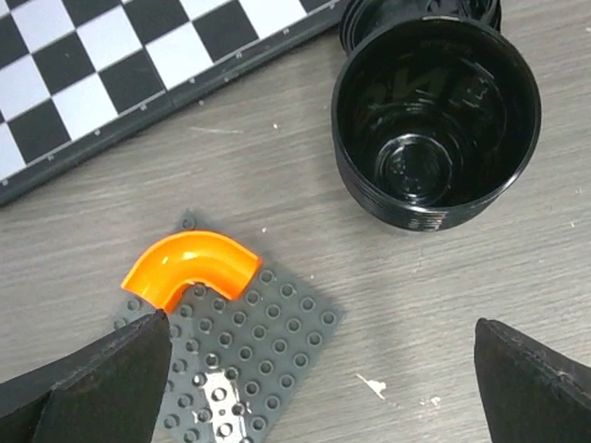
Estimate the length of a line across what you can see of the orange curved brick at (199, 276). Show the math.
Actual size: about 6.5 cm
Opposite edges: (149, 247), (238, 299)
Apparent size = sqrt((238 - 149)^2 + (299 - 247)^2) = 103 px
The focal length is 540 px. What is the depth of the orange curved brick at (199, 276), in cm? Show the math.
Depth = focal length * actual size / apparent size = 540 * 6.5 / 103 = 34.1 cm
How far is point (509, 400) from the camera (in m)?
0.122
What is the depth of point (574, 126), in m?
0.360
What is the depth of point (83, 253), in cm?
37.1
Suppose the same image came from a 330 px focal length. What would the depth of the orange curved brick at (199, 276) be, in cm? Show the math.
Depth = focal length * actual size / apparent size = 330 * 6.5 / 103 = 20.8 cm
